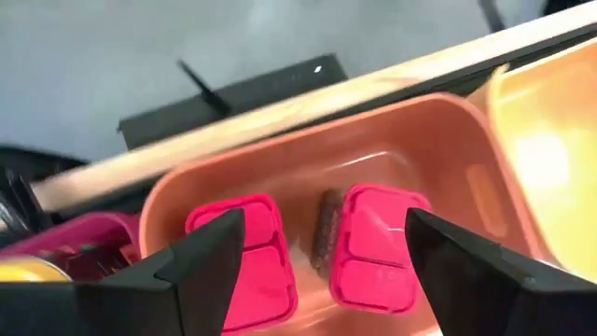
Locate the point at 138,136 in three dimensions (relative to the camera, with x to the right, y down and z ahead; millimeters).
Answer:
(-324, -68, 601)

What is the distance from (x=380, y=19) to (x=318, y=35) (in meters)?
0.241

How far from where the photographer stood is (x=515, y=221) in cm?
17.2

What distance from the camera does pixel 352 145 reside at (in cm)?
22.0

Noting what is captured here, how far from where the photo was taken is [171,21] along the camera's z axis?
1025 mm

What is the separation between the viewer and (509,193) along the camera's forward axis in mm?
171

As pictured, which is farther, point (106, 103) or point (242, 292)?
point (106, 103)

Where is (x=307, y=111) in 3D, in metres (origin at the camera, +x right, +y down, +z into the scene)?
(0.005, -0.045, 0.233)

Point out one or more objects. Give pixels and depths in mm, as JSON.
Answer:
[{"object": "red boxes", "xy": [379, 247], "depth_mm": 154}]

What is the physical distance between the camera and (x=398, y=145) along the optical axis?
0.768 feet

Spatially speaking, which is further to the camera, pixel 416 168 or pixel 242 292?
pixel 416 168

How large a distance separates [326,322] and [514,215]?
145mm

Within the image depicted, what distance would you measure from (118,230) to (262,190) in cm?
9.9

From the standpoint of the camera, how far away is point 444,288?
8.2 centimetres

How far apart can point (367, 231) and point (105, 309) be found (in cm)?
13.0

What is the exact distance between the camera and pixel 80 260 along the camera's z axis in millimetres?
146

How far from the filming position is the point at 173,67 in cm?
100.5

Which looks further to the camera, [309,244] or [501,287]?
[309,244]
